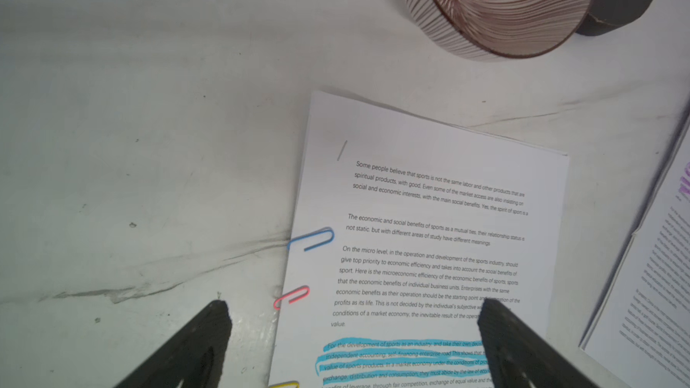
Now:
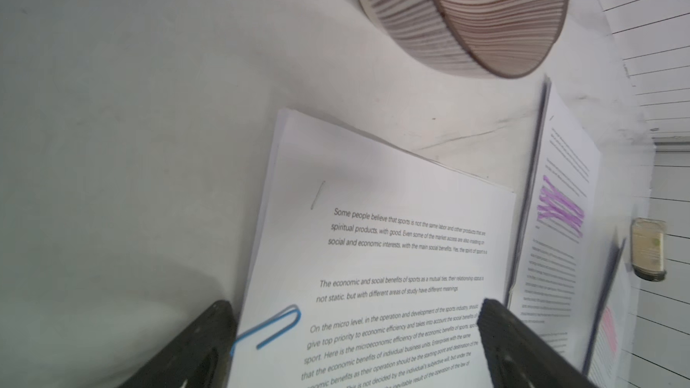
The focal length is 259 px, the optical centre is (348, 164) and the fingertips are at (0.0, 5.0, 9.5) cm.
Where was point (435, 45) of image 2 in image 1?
[453, 42]
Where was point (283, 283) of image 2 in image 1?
[320, 210]
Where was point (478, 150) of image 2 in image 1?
[536, 129]
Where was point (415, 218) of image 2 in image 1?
[435, 174]
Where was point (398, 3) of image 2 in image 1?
[427, 17]
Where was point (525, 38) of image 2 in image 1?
[555, 23]
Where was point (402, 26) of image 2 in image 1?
[432, 32]
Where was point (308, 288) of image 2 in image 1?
[338, 217]
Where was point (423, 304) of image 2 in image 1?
[448, 251]
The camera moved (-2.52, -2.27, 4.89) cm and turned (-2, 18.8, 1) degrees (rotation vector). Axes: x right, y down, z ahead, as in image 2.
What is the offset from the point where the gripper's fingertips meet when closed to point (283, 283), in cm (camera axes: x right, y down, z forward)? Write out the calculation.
Same point in image 1: (320, 210)
Lens distortion: small
With the camera's turn undone = (320, 210) rotated by (2, -18.8, -1) degrees = (229, 206)
Disparity in y = 206 - 283 = -77 px
Pixels from centre = 206 - 164 = 42 px
Depth = (focal length × move down - pixels from centre × move ahead) / disparity = (259 × (-2.27) - 42 × 4.89) / (-77) = (-587.93 - 205.38) / (-77) = -793.31 / (-77) = 10.3 cm
Right of the camera ≈ -2.6 cm
Down from the camera ≈ 4.4 cm
From the fingertips = (right, down, depth) - fingertips = (-2.6, 4.4, 10.3) - (0.0, 5.0, 9.5) = (-2.6, -0.6, 0.8) cm
Is that point where the fingertips would close? maybe
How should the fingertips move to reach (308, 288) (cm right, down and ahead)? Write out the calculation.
Same point in image 1: (338, 217)
Lens distortion: small
With the camera's turn undone = (338, 217) rotated by (2, -18.8, -1) degrees = (250, 212)
Disparity in y = 212 - 288 = -76 px
Pixels from centre = 212 - 164 = 48 px
Depth = (focal length × move down - pixels from centre × move ahead) / disparity = (259 × (-2.27) - 48 × 4.89) / (-76) = (-587.93 - 234.72) / (-76) = -822.65 / (-76) = 10.8 cm
Right of the camera ≈ -1.7 cm
Down from the camera ≈ 4.8 cm
From the fingertips = (right, down, depth) - fingertips = (-1.7, 4.8, 10.8) - (0.0, 5.0, 9.5) = (-1.7, -0.2, 1.3) cm
Is that point where the fingertips would close? maybe
